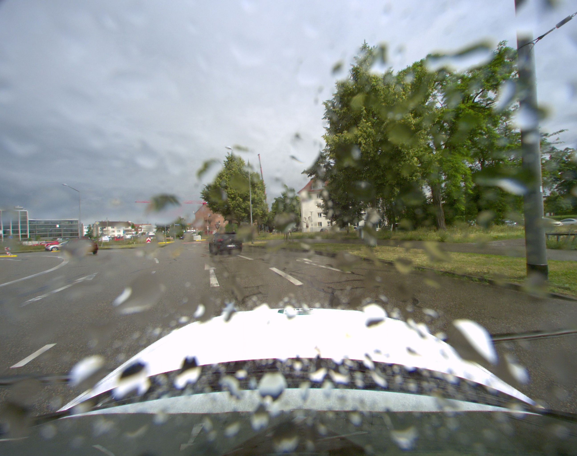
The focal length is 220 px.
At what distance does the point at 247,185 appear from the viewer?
25.4 m

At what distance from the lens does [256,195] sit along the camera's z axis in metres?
27.3

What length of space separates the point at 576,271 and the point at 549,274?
0.83 m

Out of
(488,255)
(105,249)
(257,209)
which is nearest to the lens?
(488,255)

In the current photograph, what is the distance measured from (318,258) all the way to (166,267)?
7.17m

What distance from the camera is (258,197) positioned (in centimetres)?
2734

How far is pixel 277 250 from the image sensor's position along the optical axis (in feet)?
52.0

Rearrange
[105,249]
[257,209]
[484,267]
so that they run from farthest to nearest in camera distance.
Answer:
[105,249] → [257,209] → [484,267]

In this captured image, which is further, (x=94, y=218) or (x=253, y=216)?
(x=94, y=218)

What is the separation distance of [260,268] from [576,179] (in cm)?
6771

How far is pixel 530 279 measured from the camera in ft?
16.7

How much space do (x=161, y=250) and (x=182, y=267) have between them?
25050mm

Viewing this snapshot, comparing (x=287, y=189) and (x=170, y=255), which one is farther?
(x=170, y=255)

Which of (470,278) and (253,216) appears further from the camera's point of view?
(253,216)

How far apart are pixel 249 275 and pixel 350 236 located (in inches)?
699

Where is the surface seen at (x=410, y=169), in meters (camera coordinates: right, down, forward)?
(5.24, -2.52, 9.62)

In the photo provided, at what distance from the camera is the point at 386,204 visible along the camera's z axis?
24.9m

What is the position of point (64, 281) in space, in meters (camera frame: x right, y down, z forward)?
(-7.98, 1.89, 7.56)

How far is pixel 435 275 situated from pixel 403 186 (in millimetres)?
6325

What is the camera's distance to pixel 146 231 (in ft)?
98.3

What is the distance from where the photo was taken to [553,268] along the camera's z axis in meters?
6.16

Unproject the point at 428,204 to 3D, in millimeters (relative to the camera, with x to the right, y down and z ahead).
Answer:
(16962, -2728, 26910)

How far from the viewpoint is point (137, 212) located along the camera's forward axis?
29.4 meters
